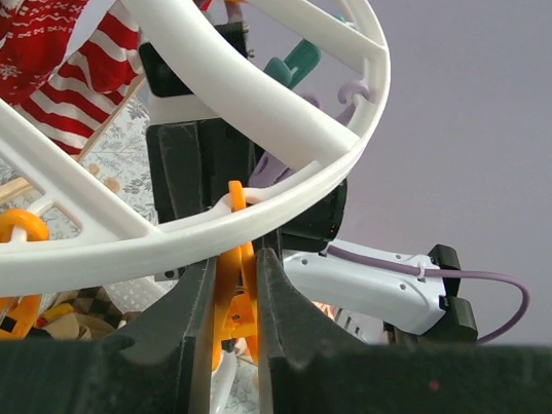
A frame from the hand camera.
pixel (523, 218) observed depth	30.3 inches
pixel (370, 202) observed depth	33.9 inches
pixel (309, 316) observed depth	3.4 inches
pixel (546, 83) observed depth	26.2 inches
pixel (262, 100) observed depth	5.7 inches
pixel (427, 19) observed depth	26.9 inches
